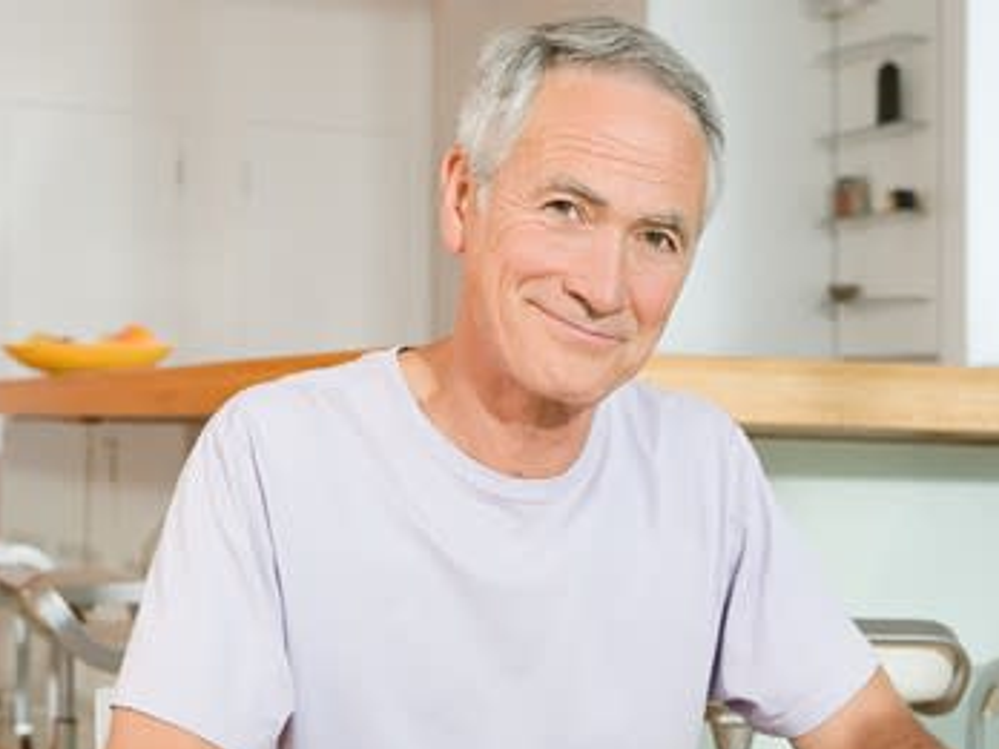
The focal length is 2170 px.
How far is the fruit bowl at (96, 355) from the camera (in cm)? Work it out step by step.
Endpoints: (4, 353), (165, 359)
True size: about 33.5 cm
Size in pixels = sqrt((165 - 4)^2 + (359 - 353)^2) = 161 px
Depth = focal length * true size / size in pixels = 2170 * 33.5 / 161 = 451.5 cm
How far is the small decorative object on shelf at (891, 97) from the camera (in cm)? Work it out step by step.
Endpoints: (889, 60), (889, 125)
True size: about 17.5 cm
Size in pixels = 125 - 60 = 65 px
Depth = focal length * true size / size in pixels = 2170 * 17.5 / 65 = 584.2 cm
